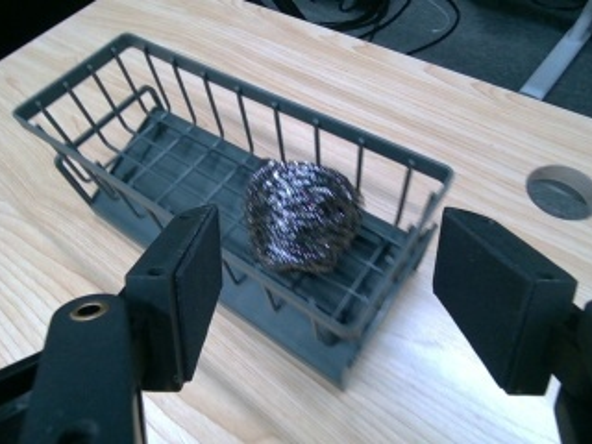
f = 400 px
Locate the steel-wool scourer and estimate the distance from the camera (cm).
(x=302, y=215), 18 cm

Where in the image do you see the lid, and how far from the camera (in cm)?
No lid in view, so I can't say.

